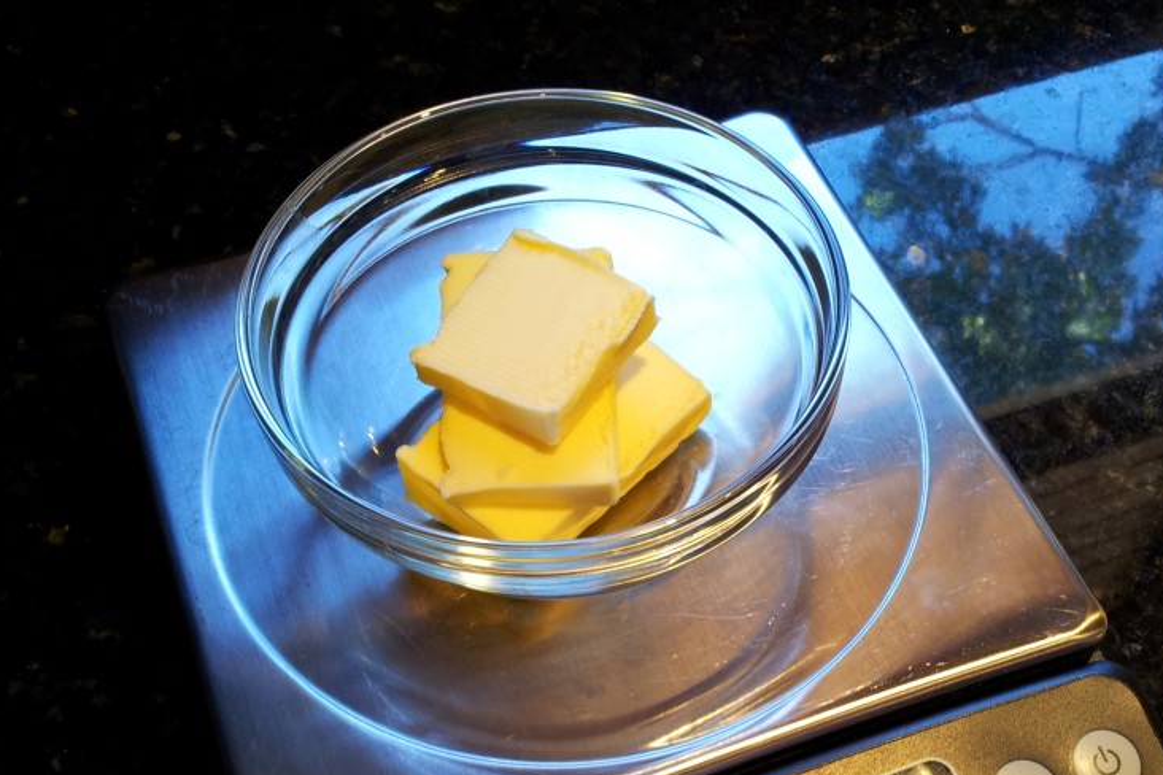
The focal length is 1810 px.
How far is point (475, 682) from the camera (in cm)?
36.9
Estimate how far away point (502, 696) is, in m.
0.37
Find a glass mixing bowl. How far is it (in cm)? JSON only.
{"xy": [567, 192], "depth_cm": 43.2}
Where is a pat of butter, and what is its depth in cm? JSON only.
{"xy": [536, 337], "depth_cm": 35.7}
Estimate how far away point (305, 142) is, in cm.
47.5
